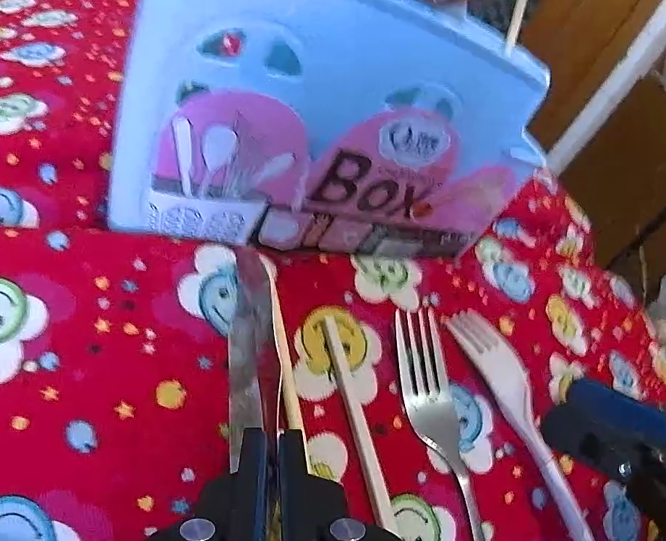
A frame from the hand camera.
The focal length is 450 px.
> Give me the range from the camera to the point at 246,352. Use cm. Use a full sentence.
In camera coordinates, the point at 246,352 has a depth of 13.9cm.
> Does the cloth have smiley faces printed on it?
Yes, it has smiley faces printed on it.
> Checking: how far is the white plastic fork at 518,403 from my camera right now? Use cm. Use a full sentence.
From the lens, the white plastic fork at 518,403 is about 17.6cm away.
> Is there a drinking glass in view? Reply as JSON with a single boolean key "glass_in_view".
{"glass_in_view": false}
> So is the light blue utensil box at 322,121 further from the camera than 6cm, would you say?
yes
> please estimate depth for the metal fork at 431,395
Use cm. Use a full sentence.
The camera is separated from the metal fork at 431,395 by 16.5cm.
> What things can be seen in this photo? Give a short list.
Light blue box, forks, knife, wooden sticks, red patterned cloth, gripper
